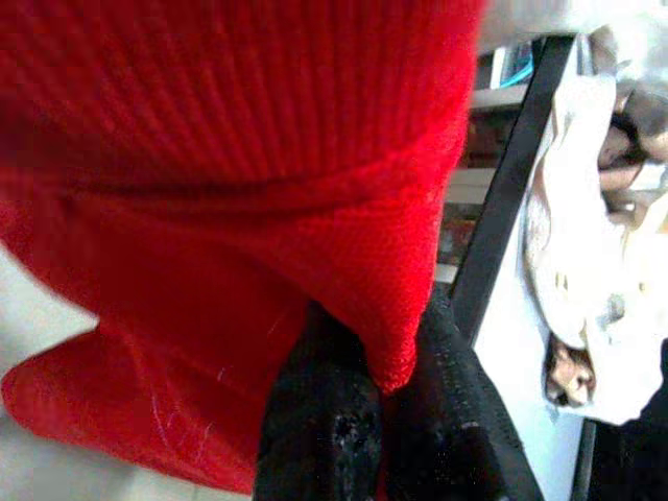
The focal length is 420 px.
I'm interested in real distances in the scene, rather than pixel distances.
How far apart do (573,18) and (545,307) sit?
0.190 m

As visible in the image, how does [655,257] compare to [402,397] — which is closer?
[402,397]

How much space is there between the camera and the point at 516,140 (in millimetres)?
250

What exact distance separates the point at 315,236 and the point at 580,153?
0.269 metres

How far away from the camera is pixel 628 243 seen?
0.287 metres

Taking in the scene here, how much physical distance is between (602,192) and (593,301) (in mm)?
100

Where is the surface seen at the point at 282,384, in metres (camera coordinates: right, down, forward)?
(-0.007, 0.019, 0.060)

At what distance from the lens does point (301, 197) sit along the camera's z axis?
0.052 m

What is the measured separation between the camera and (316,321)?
0.065m

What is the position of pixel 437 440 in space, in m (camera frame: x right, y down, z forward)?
(0.013, 0.025, 0.055)

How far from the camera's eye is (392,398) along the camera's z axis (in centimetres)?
6.0

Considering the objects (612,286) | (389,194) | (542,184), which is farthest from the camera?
(612,286)

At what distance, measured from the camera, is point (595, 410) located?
1.213ft

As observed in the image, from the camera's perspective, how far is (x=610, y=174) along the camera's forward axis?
32.0 cm

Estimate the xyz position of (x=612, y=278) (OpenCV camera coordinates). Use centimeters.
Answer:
(19.1, 1.9, 28.8)

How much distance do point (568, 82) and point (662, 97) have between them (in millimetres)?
92

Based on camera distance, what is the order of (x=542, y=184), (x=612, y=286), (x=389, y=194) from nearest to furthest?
(x=389, y=194)
(x=542, y=184)
(x=612, y=286)

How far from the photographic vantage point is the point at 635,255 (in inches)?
11.48

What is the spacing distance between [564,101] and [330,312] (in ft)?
0.855

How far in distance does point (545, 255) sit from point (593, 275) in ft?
0.296

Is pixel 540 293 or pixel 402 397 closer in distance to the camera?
pixel 402 397

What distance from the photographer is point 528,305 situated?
25.1 cm

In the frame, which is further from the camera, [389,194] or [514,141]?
[514,141]
